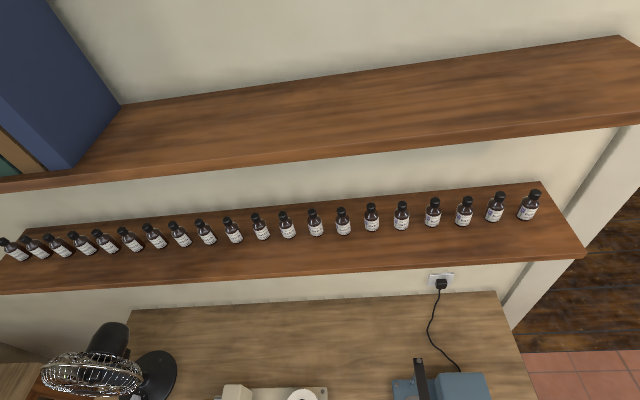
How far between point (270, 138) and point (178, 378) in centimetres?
109.7

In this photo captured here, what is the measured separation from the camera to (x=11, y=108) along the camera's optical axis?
39.1 cm

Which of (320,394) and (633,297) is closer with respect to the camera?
(320,394)

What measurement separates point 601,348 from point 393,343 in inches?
58.10

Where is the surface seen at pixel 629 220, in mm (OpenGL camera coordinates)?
(2200, -146, -2186)

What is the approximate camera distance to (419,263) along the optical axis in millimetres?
637

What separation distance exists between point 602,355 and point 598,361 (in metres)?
0.046

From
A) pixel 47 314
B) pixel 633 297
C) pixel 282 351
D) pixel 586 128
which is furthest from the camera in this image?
pixel 633 297

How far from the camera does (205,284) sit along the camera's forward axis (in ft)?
3.786

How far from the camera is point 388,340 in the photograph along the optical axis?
109.9 cm

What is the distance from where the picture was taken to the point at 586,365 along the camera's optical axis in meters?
1.667

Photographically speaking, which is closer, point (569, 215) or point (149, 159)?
point (149, 159)

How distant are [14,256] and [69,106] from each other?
586mm

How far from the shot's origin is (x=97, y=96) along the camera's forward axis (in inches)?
20.68

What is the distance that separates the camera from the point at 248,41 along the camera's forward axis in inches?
19.82

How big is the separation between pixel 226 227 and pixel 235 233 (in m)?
0.025

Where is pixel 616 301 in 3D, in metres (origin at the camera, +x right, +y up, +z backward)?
(1.786, -0.611, -1.853)

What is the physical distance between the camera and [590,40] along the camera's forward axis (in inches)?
19.22

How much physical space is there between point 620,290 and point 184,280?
2490mm

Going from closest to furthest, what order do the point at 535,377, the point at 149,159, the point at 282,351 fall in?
the point at 149,159 → the point at 282,351 → the point at 535,377

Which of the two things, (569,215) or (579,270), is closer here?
(569,215)

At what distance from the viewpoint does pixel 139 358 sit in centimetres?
117.5

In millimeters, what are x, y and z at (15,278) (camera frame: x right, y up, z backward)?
(-769, -198, -776)
